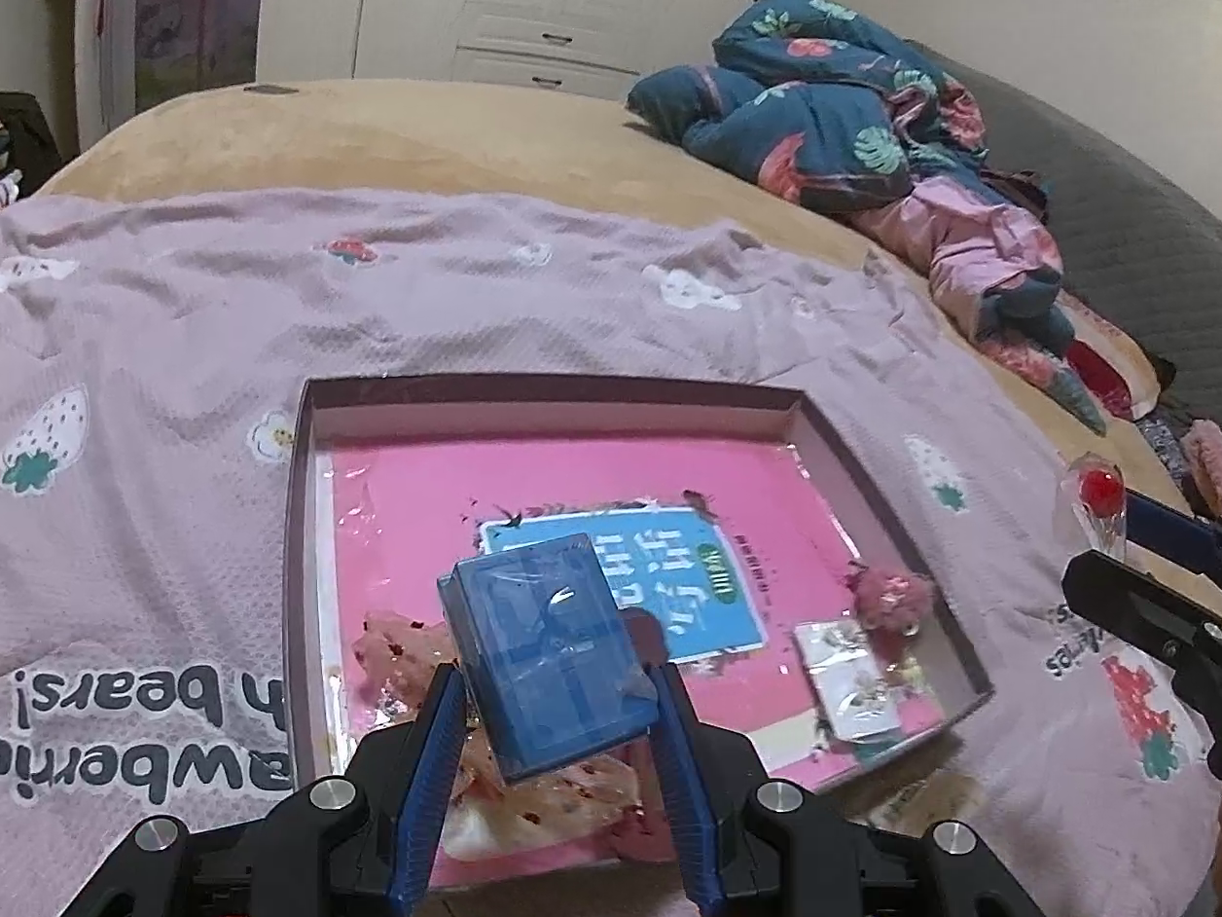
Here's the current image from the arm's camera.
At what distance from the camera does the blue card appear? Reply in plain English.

Its depth is about 28.1 cm.

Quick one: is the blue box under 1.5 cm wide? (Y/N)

N

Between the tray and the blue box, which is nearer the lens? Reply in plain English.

The blue box, by the look of it.

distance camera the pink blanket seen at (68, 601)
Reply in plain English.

Around 19.1 cm.

